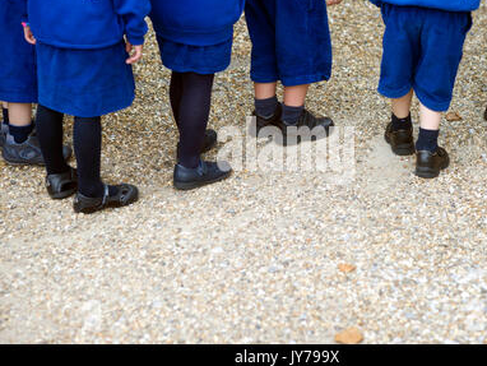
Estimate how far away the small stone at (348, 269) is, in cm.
275.4
